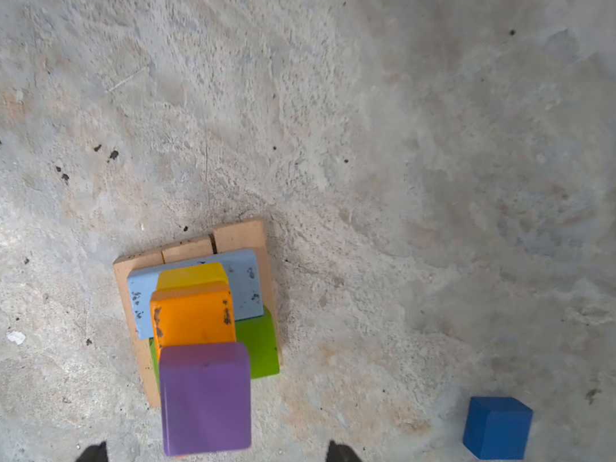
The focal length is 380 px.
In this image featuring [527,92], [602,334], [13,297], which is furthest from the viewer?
[602,334]

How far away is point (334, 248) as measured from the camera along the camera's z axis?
0.725ft

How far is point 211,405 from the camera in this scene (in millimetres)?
116

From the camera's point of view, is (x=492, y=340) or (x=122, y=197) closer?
(x=122, y=197)

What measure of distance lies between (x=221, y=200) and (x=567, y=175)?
0.198 metres

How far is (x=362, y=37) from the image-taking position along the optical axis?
211 millimetres

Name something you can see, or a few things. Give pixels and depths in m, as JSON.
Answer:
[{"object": "purple cube", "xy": [204, 398], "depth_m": 0.115}, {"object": "floor", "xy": [221, 31], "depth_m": 0.187}]

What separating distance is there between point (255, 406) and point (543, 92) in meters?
0.227

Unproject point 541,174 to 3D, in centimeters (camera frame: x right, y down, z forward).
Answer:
(12.5, -2.8, 25.5)

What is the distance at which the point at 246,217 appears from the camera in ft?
0.664

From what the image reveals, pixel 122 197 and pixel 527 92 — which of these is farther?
pixel 527 92

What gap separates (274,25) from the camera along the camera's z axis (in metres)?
0.195

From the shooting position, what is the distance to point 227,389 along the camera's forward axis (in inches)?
4.60

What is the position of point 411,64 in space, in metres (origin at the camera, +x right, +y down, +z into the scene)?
(0.049, -0.080, 0.221)

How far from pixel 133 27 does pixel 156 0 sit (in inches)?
0.63

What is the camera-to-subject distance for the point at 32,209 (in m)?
0.165

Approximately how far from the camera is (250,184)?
201mm

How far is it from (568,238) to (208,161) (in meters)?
0.215
